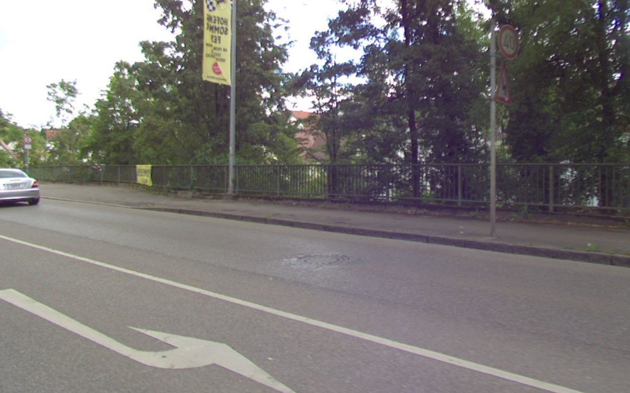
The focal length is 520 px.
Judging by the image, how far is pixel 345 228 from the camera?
10.6 metres

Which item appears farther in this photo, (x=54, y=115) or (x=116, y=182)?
(x=54, y=115)

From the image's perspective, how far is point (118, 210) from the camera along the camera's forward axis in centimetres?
1678

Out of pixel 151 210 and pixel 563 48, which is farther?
pixel 151 210

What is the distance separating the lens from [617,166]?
9789mm

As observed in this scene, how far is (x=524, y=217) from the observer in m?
11.0

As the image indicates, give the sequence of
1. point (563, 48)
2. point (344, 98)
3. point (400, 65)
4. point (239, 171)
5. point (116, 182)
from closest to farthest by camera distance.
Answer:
point (563, 48), point (400, 65), point (239, 171), point (344, 98), point (116, 182)

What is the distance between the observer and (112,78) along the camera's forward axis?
1348 inches

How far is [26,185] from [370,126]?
11.4m

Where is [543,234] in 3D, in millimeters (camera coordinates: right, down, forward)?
(3982, 638, 8974)

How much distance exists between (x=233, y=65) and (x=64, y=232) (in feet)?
34.3

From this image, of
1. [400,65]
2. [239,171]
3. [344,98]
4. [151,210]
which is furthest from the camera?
[344,98]

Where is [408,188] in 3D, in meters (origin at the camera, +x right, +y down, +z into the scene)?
(2.57, -0.21, 14.26)

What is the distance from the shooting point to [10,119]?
1916 inches

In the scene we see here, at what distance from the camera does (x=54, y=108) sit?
43.2 metres

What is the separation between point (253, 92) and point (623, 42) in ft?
46.8

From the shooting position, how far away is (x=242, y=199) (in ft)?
58.2

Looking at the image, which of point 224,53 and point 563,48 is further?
point 224,53

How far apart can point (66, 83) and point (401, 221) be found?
40.5 metres

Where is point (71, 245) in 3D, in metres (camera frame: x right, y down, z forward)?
(-4.44, 0.86, 9.87)

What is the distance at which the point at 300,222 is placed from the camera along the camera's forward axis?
37.5 ft

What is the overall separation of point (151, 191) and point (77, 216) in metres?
7.96

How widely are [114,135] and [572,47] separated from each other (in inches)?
1078
